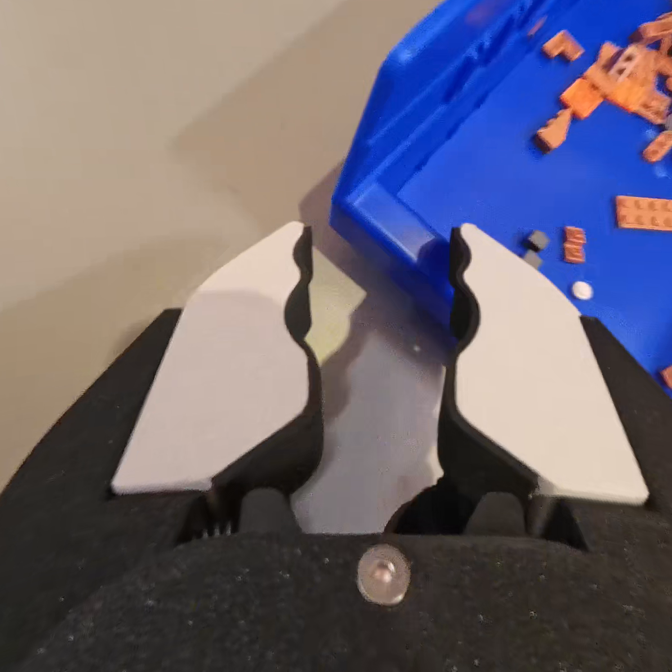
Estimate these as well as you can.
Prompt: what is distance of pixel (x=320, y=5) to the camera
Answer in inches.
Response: 7.6 inches from the camera.

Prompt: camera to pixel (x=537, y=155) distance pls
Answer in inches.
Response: Looks like 7.7 inches.

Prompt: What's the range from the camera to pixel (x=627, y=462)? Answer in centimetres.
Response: Roughly 6.6 centimetres.

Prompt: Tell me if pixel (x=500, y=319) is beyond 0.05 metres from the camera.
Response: Yes.

